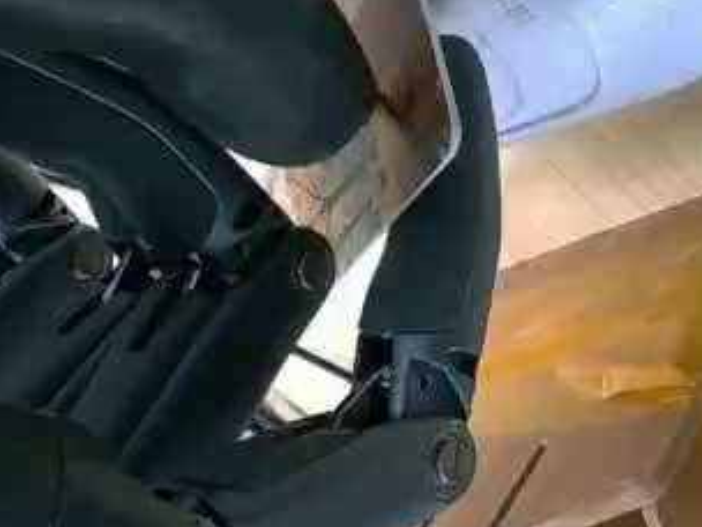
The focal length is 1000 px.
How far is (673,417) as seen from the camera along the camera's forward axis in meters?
0.152

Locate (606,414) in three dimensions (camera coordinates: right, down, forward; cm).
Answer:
(4.3, 2.5, 16.6)

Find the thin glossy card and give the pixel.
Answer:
(372,8)

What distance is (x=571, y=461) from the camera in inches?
6.46

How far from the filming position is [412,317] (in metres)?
0.129

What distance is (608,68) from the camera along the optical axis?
0.478 feet

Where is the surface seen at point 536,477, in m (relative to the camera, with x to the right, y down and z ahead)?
(0.031, 0.036, 0.169)

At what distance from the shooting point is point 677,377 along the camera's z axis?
0.157 metres

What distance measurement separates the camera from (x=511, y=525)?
0.535 feet

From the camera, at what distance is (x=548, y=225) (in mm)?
237

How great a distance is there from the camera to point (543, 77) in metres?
0.153
